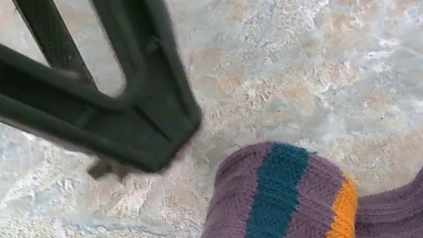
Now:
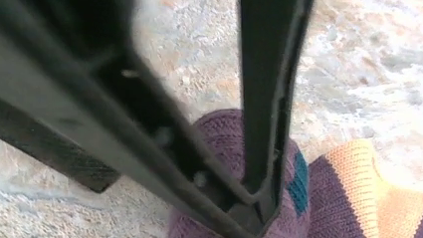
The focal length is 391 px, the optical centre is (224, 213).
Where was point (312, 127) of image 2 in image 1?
[393, 122]
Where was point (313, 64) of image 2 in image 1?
[398, 45]
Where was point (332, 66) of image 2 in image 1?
out of view
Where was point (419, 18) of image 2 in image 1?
out of view
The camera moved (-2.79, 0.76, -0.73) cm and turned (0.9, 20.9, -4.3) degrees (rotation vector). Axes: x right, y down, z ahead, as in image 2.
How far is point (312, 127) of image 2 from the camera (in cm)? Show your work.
In image 1: (393, 122)
Lens distortion: small
Without the rotation = (393, 122) rotated by (-0.9, -20.9, 4.3) degrees = (246, 143)
Shift in x = 246 - 312 = -66 px
Pixels from centre = 246 - 224 = 22 px
Depth = (focal length * move right - pixels from centre * move ahead) / shift = (391 * (-2.79) - 22 * (-0.73)) / (-66) = (-1090.89 - (-16.06)) / (-66) = -1074.83 / (-66) = 16.3 cm
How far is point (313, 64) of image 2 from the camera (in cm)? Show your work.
In image 1: (398, 45)
Lens distortion: small
Without the rotation = (398, 45) rotated by (-0.9, -20.9, 4.3) degrees = (255, 74)
Shift in x = 255 - 313 = -58 px
Pixels from centre = 255 - 224 = 31 px
Depth = (focal length * move right - pixels from centre * move ahead) / shift = (391 * (-2.79) - 31 * (-0.73)) / (-58) = (-1090.89 - (-22.63)) / (-58) = -1068.26 / (-58) = 18.4 cm
